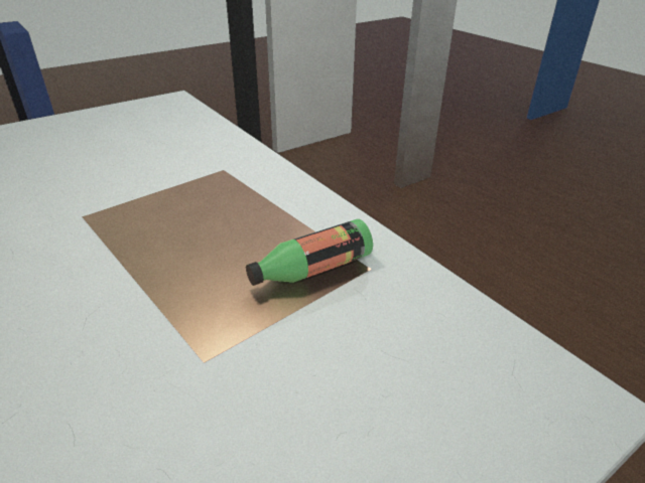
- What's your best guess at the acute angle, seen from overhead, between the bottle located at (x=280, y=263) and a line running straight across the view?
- ~31°
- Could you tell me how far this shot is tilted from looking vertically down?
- ~55°
